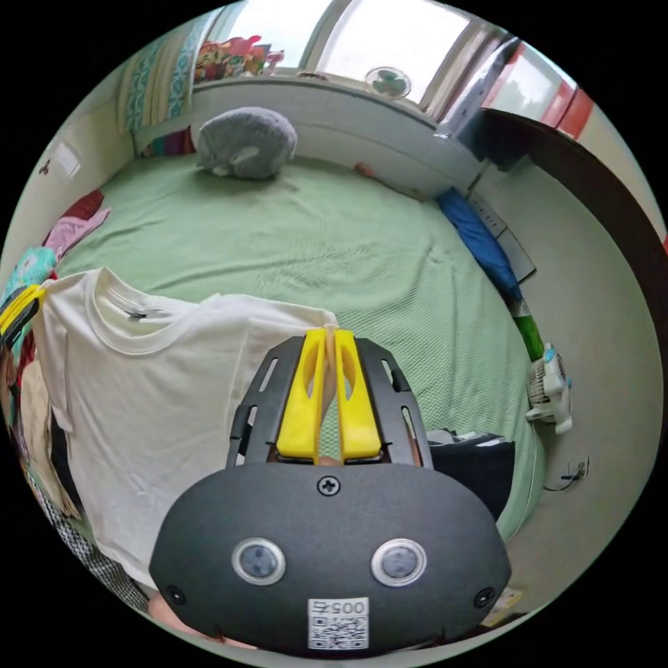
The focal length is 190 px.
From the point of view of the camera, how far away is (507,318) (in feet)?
2.128

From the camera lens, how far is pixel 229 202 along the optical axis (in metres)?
0.521

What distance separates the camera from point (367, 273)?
502mm

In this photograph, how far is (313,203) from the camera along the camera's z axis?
620mm

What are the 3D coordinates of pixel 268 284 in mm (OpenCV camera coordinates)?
(-151, -120, 408)

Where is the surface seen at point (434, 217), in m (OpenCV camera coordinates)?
(0.546, -0.666, 0.874)

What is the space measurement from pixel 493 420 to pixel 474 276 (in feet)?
1.960

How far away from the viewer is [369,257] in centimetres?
53.6

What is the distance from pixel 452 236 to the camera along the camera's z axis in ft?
2.678

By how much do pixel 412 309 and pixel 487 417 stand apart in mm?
363

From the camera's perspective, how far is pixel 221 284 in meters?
0.373

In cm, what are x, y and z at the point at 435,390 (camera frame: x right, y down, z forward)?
(22.0, 11.6, 38.8)

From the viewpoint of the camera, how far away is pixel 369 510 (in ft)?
0.128

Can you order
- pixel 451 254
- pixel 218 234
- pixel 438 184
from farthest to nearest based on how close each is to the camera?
pixel 438 184, pixel 451 254, pixel 218 234

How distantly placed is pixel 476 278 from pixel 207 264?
972 mm

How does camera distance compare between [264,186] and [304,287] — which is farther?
[264,186]

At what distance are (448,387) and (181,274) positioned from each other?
67.5cm

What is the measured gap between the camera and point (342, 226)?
0.585m

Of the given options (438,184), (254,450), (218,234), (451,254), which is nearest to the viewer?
(254,450)

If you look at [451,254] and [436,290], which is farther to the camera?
[451,254]

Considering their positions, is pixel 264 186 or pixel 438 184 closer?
pixel 264 186

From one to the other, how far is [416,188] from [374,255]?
96.2 cm

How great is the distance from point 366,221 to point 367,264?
0.252 m
